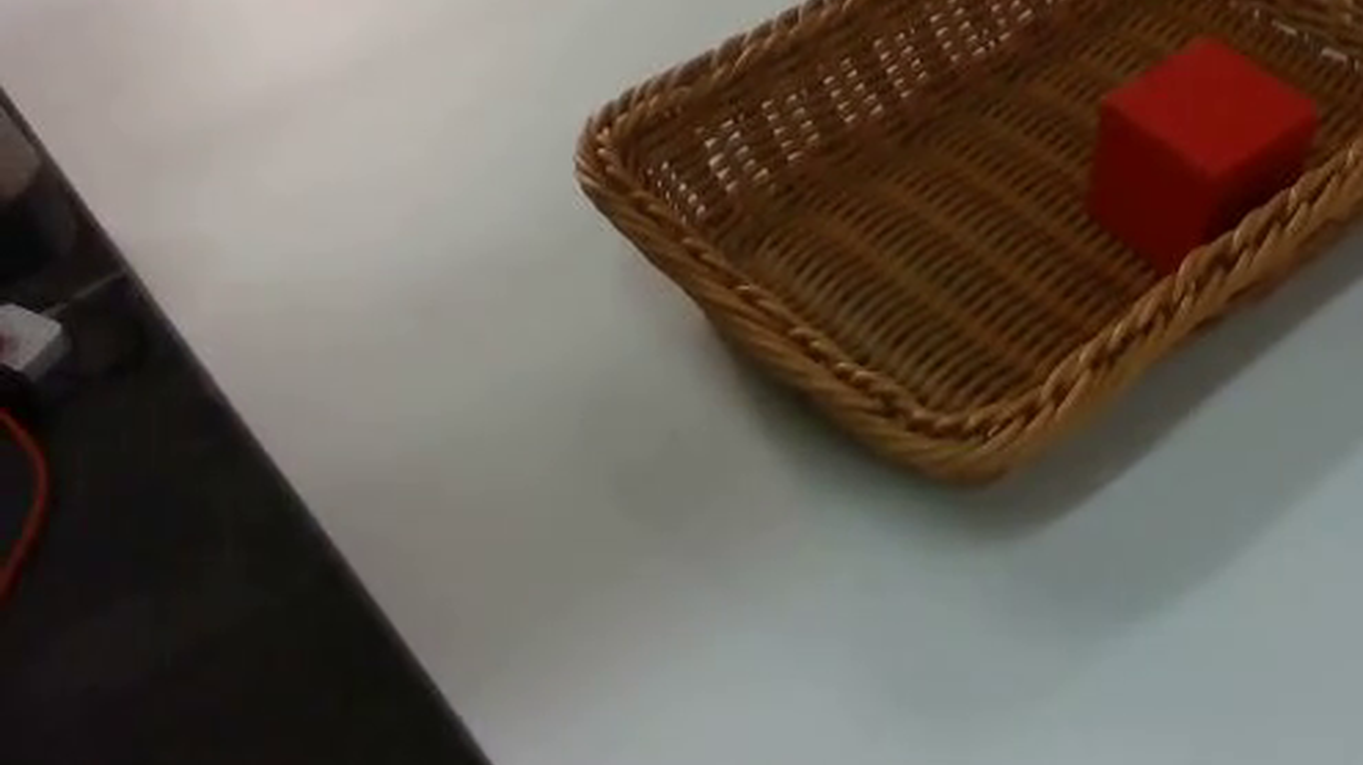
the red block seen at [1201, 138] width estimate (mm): 72
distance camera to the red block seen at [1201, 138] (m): 0.51
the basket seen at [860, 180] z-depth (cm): 59
